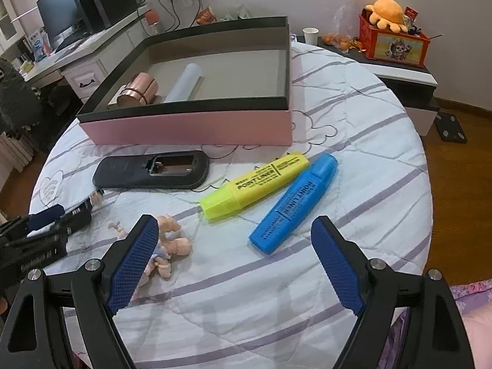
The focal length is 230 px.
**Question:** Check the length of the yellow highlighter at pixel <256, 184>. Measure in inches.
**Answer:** 4.0in.

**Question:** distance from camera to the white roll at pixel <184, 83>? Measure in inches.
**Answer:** 11.7in.

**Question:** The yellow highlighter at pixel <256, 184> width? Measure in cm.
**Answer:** 2.5cm.

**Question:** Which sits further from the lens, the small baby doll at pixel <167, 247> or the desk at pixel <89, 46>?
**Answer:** The desk.

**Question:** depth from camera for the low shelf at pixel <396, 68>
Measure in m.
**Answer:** 0.764m.

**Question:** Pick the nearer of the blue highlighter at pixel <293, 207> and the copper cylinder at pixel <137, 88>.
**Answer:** The blue highlighter.

